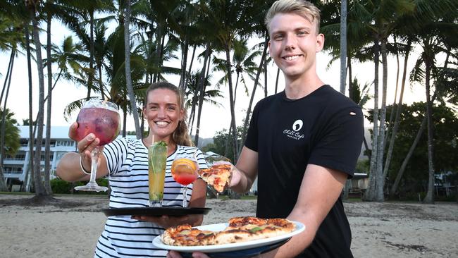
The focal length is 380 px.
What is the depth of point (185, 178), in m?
1.99
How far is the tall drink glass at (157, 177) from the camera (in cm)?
201.4
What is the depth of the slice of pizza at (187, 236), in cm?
115.9
